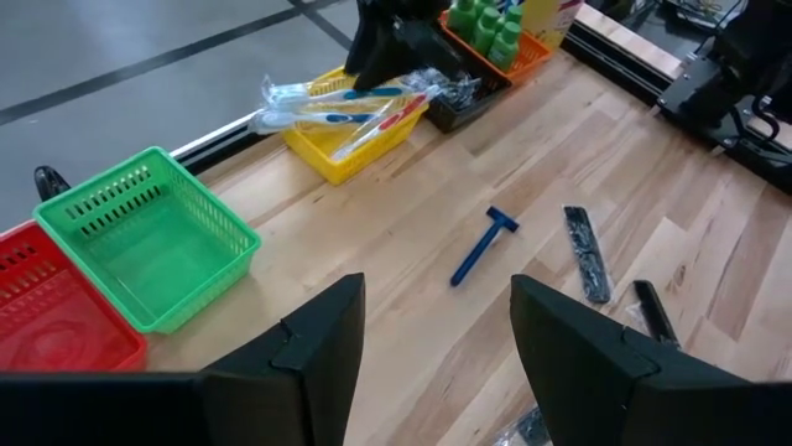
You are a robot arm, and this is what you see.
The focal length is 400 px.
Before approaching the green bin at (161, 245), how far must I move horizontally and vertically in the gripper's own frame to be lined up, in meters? Move the gripper 0.240 meters left and 0.093 meters down.
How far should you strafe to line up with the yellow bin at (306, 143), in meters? Best guess: 0.108 meters left.
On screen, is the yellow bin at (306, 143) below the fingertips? No.
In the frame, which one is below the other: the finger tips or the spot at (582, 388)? In the frame, the spot at (582, 388) is below the finger tips.
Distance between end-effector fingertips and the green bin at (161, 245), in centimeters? Distance is 36.4 centimeters.
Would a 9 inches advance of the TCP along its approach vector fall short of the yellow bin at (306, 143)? Yes.
